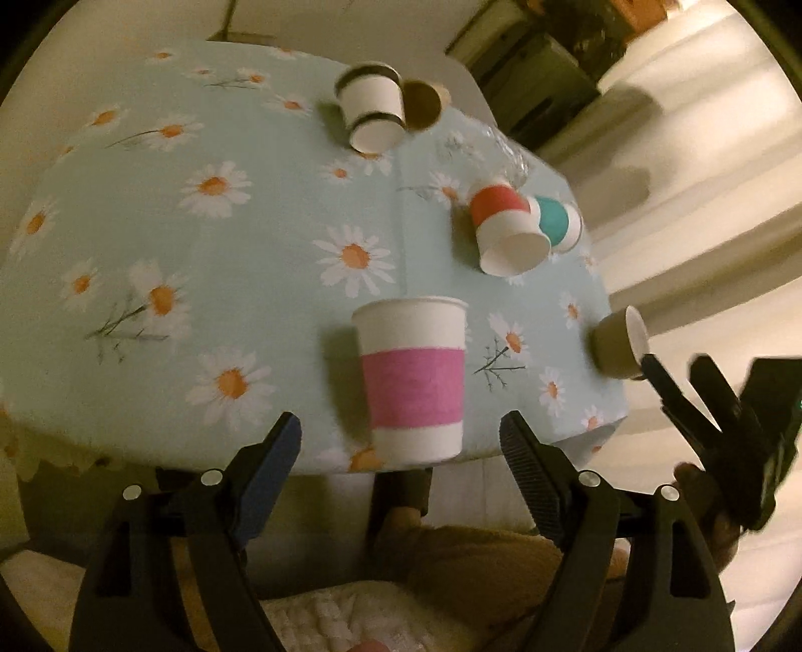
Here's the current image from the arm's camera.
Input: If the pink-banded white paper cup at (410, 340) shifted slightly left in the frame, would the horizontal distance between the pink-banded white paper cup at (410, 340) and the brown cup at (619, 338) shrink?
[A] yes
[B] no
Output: B
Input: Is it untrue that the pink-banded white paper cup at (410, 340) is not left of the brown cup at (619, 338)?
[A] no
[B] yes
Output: B
